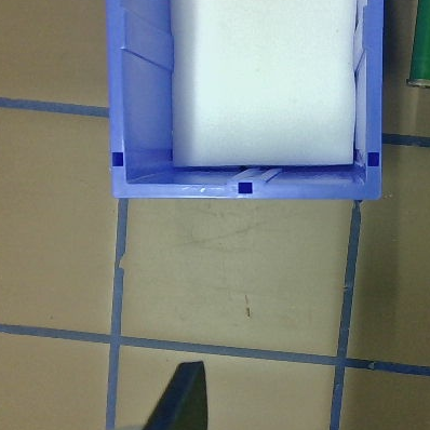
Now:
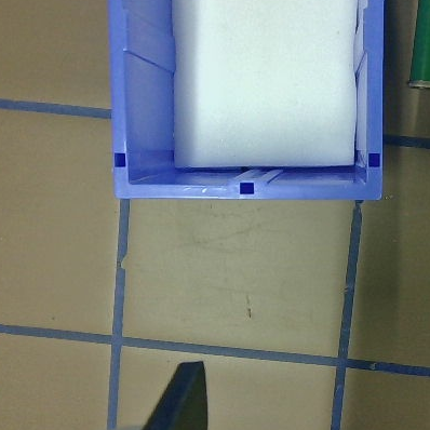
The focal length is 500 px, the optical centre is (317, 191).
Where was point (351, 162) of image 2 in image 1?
[350, 161]
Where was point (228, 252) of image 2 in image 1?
[227, 251]
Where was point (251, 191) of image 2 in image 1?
[249, 191]
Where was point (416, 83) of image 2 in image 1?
[416, 82]
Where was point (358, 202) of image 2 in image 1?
[357, 201]
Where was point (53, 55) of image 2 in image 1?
[51, 54]
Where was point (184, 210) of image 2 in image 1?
[182, 209]
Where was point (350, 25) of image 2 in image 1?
[349, 23]
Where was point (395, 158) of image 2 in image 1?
[395, 157]
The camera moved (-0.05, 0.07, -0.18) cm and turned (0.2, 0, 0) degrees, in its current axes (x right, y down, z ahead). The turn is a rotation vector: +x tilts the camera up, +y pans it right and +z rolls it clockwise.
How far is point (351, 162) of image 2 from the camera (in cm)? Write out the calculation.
Same point in image 1: (350, 161)
Lens distortion: small
With the camera's turn undone = (350, 161) rotated by (-0.2, 0, 0) degrees = (350, 163)
Shift in x = 350 - 351 = -1 px, too small to triangulate
Estimated depth ~ 48.1 cm
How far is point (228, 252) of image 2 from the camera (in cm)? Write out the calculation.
Same point in image 1: (227, 251)
Lens distortion: small
With the camera's turn undone = (227, 251) rotated by (-0.2, 0, 0) degrees = (227, 253)
Shift in x = 227 - 228 = -1 px, too small to triangulate
Estimated depth ~ 52.1 cm
